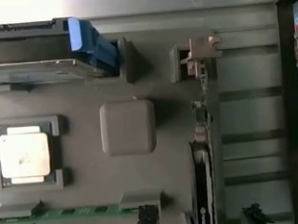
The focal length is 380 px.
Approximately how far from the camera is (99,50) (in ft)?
0.77

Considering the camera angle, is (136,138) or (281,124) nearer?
(136,138)

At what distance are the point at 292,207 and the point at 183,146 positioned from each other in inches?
4.51

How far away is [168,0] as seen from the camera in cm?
34.5

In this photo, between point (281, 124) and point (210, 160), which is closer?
point (210, 160)

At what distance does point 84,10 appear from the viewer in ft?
1.15

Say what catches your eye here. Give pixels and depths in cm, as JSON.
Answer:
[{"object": "gpu", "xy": [204, 199], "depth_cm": 27.1}, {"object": "holder", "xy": [88, 180], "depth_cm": 35.1}]

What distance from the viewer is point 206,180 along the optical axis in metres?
0.27

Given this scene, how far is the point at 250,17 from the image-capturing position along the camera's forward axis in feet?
1.12

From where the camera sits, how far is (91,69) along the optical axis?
24.9 centimetres

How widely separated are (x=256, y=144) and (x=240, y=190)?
4.6 centimetres

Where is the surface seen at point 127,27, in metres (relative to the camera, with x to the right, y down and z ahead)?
(-0.019, -0.078, 0.349)

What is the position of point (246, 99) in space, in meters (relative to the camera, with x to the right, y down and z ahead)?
(0.091, -0.012, 0.346)

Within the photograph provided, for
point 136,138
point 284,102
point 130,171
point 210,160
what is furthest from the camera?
point 130,171

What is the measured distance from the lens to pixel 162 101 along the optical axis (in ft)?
1.13

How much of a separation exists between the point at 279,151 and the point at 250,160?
0.03m

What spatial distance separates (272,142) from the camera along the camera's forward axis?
346 mm
